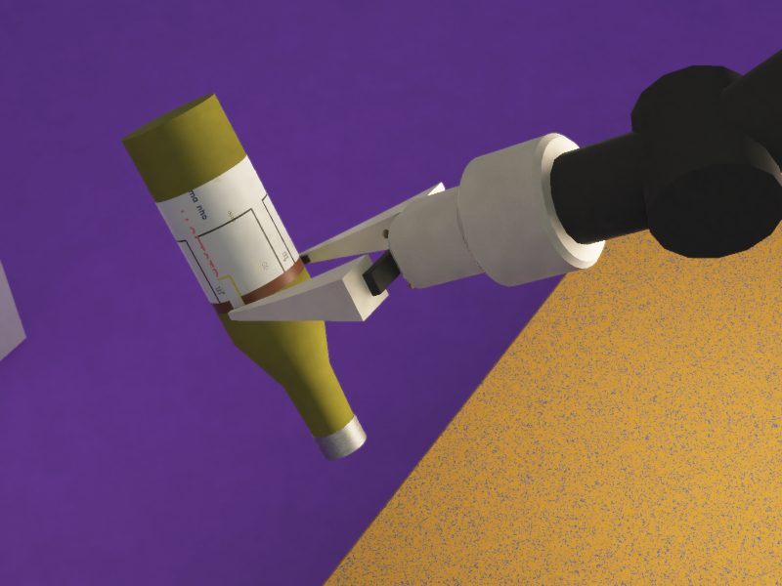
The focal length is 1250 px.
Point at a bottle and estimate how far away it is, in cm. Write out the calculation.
Position in the image: (241, 256)
Opposite edges: (166, 113), (350, 452)
Size in the image = √((350 − 166)² + (452 − 113)²) = 386 px
Physical size ≈ 23.3 cm
Distance from the camera = focal length × physical size / size in the image = 1250 × 23.3 / 386 = 75.5 cm
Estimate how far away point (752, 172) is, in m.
0.546
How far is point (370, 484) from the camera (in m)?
1.811
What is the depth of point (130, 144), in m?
0.707
